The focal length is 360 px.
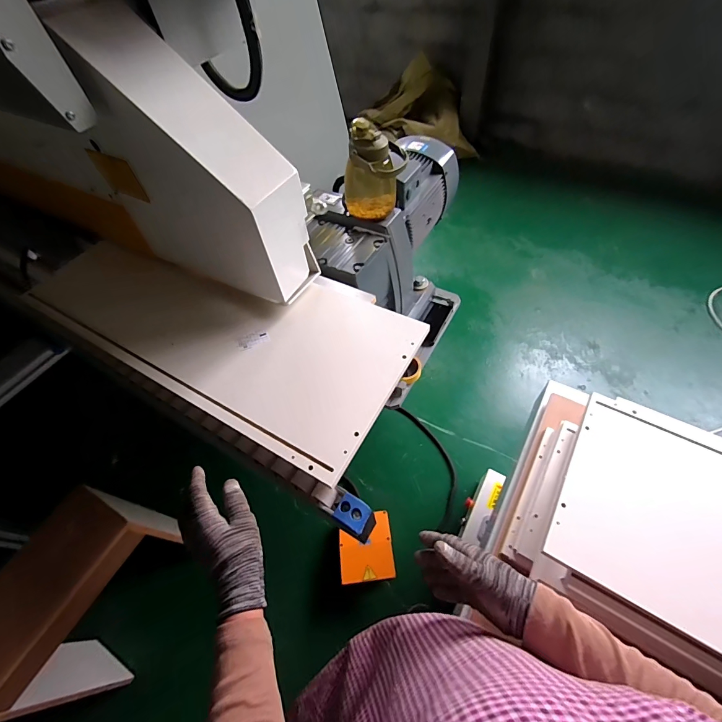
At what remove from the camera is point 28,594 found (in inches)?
30.48

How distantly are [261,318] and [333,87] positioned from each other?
80.4 centimetres

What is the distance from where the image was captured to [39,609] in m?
0.78

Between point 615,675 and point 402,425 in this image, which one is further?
point 402,425

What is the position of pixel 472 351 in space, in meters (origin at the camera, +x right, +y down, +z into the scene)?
(0.547, -0.047, 1.753)

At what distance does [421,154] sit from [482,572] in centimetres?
109.3

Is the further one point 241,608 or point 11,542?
point 11,542

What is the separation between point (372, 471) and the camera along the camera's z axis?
4.500 ft

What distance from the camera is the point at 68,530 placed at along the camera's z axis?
83.5cm

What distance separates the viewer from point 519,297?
199.6cm

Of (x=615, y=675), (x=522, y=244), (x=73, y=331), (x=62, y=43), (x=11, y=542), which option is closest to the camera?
(x=615, y=675)

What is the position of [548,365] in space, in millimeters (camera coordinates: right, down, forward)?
(894, 22, 1701)

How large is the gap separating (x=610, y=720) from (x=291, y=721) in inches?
27.97

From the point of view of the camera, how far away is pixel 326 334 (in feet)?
2.21

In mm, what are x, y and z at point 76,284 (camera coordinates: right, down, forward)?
(-619, -166, 779)

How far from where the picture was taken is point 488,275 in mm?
2098

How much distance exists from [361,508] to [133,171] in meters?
0.67

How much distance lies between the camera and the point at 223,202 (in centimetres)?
52.4

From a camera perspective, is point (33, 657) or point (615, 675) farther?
point (33, 657)

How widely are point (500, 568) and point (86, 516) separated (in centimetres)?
93.5

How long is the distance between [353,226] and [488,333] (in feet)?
3.72

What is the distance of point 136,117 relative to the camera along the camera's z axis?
48.9 centimetres

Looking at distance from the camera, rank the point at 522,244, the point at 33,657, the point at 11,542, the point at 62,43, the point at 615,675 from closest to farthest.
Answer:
the point at 615,675, the point at 62,43, the point at 33,657, the point at 11,542, the point at 522,244
